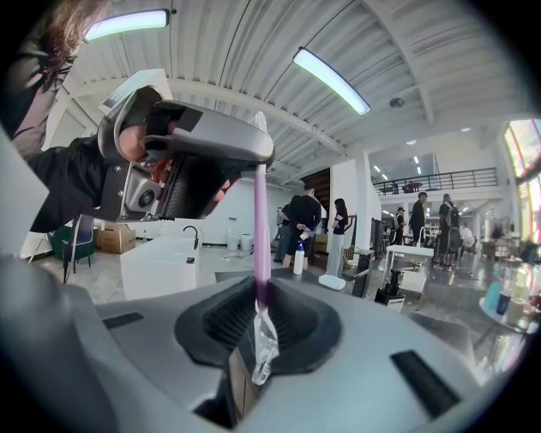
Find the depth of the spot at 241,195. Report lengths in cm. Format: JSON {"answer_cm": 453.9}
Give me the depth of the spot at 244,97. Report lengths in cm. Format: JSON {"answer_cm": 143.9}
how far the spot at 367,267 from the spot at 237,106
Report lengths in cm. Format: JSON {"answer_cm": 252.2}
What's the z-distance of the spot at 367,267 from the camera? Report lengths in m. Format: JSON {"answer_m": 0.355}
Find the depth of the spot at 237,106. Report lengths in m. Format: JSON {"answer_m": 1.688}
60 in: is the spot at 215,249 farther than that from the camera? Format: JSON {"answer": true}
